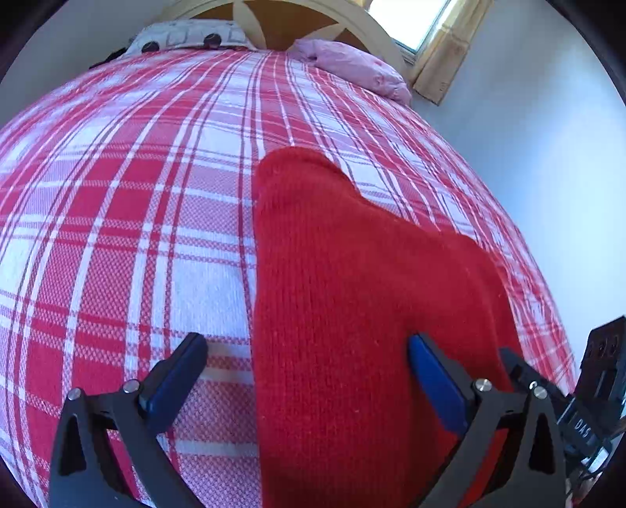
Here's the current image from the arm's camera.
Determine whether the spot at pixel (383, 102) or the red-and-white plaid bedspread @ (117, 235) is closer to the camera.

red-and-white plaid bedspread @ (117, 235)

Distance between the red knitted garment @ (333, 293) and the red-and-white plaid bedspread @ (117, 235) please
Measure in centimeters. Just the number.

13.5

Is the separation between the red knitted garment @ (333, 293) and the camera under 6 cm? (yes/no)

no

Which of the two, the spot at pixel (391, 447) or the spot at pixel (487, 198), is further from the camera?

spot at pixel (487, 198)

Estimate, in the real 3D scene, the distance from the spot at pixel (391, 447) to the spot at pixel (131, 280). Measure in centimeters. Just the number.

15.4

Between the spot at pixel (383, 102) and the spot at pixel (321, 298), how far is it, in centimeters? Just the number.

93.0

